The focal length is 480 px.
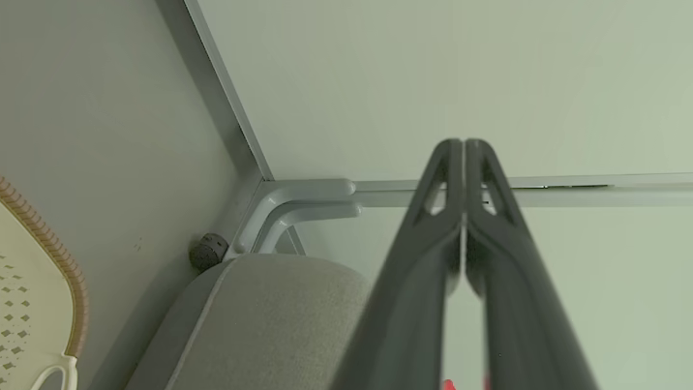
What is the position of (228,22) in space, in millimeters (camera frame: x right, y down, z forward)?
(-178, -264, 747)

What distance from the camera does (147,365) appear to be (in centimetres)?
71.2

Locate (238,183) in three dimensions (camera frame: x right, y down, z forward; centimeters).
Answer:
(-20.7, -2.7, 101.2)

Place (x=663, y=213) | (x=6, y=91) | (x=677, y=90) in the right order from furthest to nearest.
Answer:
(x=663, y=213) → (x=677, y=90) → (x=6, y=91)

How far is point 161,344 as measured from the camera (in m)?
0.730

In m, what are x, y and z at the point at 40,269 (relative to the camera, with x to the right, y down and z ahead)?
(-0.255, 0.061, 0.467)

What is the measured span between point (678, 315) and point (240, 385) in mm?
1025

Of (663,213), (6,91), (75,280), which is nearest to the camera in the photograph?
(75,280)

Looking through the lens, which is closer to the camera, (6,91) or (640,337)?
(6,91)

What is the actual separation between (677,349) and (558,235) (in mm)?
591

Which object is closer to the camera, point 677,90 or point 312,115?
point 677,90

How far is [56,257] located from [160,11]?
18.27 inches

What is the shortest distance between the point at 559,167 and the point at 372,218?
1.312ft

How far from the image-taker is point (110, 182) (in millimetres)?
710

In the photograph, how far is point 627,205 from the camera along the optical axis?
0.853 metres

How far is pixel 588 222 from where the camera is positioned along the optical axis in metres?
0.907

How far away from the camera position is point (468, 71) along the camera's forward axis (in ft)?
2.346

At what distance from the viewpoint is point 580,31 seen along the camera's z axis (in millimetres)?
625

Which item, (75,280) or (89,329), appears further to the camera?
(89,329)

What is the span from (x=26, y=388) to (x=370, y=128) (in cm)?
55.7

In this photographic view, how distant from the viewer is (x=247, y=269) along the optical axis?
0.771 metres

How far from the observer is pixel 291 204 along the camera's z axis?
1.024 meters

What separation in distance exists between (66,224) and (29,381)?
0.230 meters
